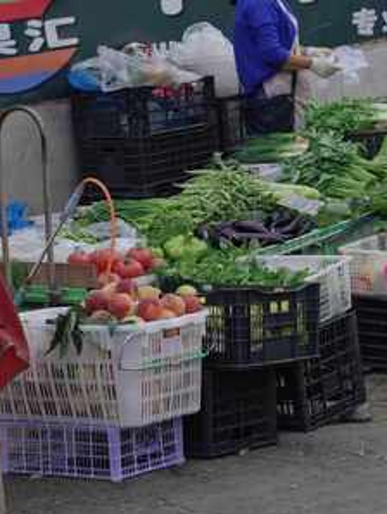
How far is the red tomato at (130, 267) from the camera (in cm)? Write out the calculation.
Edges: (116, 268), (145, 269)
Physical size ≈ 12.7 cm
Apparent size = √((145 - 116)² + (269 - 268)²) = 29 px
Focal length ≈ 1810 px
Distance from the camera = focal length × physical size / apparent size = 1810 × 12.7 / 29 = 792.7 cm
